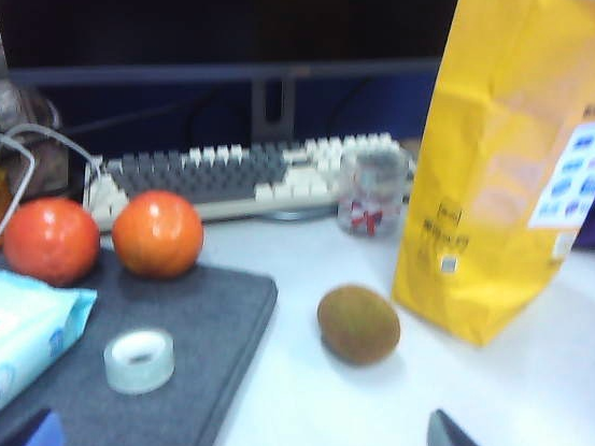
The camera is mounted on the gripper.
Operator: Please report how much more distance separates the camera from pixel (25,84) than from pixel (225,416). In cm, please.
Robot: 15.9cm
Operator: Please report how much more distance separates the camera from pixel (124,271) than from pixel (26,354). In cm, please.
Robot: 14.0cm
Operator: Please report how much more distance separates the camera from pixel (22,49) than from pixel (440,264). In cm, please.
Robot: 7.4cm
